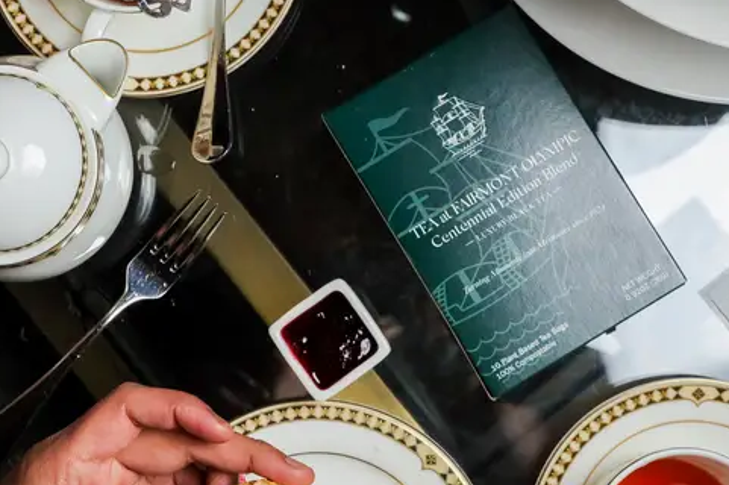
I need the width of the green menu card.
(a) 3.9 inches
(b) 1.7 inches
(c) 2.6 inches
(d) 1.1 inches
a
Where along the depth axis is the green menu card, counting from the camera?
(a) 31.5 inches
(b) 59.3 inches
(c) 111.7 inches
a
What size is the green menu card along its longest edge?
(a) 5.9 inches
(b) 10.2 inches
a
Measure how far the white teapot near (12,173) and the green menu card near (503,202) are from each other.
(a) 13.1 inches
(b) 19.0 inches
(c) 9.0 inches
c
